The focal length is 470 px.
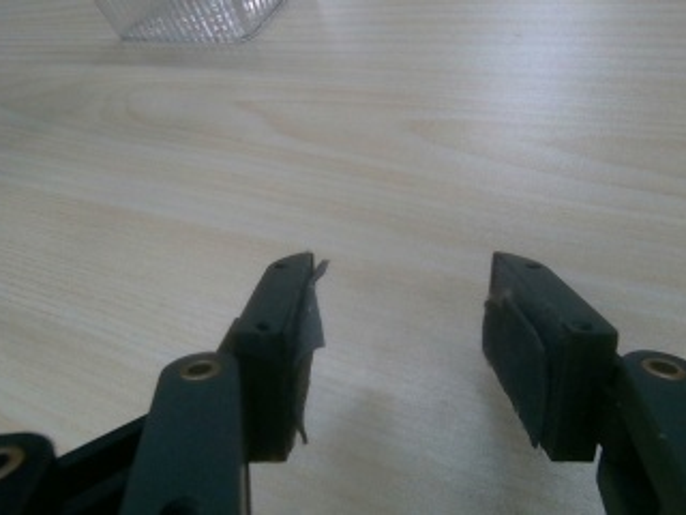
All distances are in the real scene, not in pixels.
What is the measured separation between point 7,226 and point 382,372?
180 mm

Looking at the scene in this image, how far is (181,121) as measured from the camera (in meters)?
0.220

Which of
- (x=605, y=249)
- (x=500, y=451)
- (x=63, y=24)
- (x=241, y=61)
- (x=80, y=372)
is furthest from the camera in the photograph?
(x=63, y=24)

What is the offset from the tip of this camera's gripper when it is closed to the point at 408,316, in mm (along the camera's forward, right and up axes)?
(23, 6, -11)

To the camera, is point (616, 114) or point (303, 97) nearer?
point (616, 114)

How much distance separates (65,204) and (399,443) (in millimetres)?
175

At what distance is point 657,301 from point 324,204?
10.6 cm

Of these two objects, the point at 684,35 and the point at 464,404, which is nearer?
the point at 464,404

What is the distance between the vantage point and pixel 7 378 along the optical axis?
157mm

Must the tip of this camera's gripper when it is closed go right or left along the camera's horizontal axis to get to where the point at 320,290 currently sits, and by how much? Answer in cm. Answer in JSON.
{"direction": "left", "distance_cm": 2.0}

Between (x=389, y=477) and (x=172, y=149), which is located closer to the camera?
(x=389, y=477)

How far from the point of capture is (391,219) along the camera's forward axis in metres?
0.157

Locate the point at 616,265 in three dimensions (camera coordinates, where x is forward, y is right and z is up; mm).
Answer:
(128, 77, -2)

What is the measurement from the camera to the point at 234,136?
0.204 meters

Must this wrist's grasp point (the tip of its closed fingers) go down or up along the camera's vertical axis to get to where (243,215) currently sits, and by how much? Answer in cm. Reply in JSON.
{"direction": "up", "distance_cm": 2.2}

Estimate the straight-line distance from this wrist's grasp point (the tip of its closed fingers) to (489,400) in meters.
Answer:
0.039

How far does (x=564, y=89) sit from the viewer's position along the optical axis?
0.172 m

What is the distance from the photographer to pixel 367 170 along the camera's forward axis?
17.2 cm

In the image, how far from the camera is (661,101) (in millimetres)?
157

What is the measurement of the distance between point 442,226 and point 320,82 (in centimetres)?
10.2

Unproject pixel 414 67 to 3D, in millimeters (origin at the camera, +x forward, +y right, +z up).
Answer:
(202, 31, 83)

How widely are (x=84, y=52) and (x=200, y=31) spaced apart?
3.34 inches

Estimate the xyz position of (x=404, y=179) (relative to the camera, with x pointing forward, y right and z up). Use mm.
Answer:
(166, 22, 28)

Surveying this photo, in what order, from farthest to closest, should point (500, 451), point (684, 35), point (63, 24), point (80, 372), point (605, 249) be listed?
point (63, 24)
point (684, 35)
point (80, 372)
point (605, 249)
point (500, 451)

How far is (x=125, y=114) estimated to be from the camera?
0.235m

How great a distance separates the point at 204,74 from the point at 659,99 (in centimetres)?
20.3

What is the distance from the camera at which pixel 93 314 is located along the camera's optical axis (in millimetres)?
165
